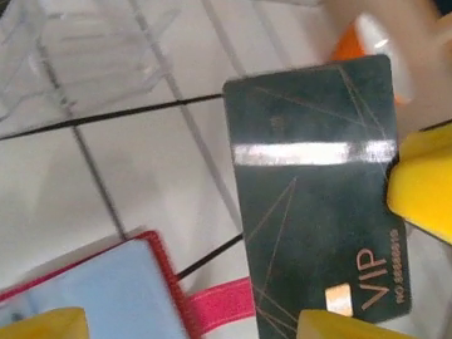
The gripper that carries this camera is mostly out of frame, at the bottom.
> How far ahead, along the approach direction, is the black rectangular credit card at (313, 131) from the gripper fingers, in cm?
Approx. 6.5 cm
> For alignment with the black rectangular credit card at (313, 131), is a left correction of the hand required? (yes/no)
No
